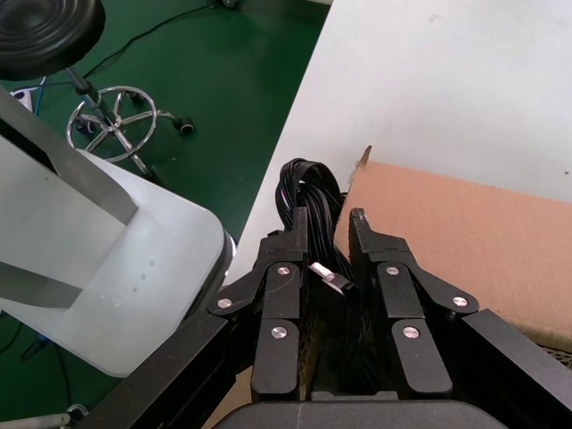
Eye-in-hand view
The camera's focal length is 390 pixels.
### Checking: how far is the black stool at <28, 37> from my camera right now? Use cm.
92.0 centimeters

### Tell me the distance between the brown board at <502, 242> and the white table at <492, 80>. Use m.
0.405 meters

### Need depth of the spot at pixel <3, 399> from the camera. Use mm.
1235 millimeters

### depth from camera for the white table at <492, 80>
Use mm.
524 millimeters

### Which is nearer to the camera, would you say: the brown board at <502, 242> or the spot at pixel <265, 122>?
the brown board at <502, 242>

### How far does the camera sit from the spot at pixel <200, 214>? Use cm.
107.4 centimeters

